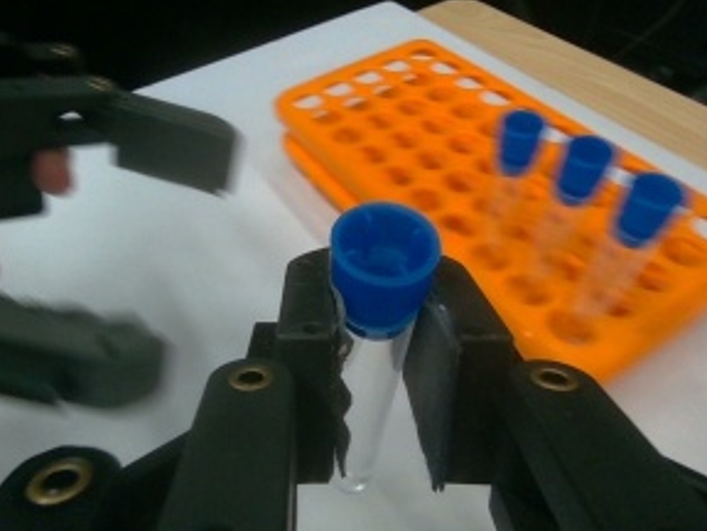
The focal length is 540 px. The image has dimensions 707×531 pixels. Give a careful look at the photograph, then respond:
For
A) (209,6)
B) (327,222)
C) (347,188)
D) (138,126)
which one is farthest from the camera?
(209,6)

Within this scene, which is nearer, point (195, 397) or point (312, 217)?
point (195, 397)

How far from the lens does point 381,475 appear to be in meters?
0.22

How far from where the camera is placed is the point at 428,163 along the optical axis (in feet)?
0.95

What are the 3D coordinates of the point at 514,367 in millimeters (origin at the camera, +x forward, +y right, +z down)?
(75, 22, 14)

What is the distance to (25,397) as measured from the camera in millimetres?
107

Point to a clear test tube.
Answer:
(376, 342)

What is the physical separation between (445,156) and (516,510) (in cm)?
23.0

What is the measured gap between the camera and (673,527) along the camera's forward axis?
48 millimetres

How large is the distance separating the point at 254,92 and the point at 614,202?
0.28 metres

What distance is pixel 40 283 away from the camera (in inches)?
11.61

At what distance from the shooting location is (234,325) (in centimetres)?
27.3

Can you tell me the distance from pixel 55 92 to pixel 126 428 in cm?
15.2

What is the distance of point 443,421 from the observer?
0.08 meters

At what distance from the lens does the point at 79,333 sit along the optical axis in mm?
102

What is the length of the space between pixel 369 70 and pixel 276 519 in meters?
0.34

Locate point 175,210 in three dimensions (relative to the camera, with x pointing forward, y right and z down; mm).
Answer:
(334, -114, -35)

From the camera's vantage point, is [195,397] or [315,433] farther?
[195,397]
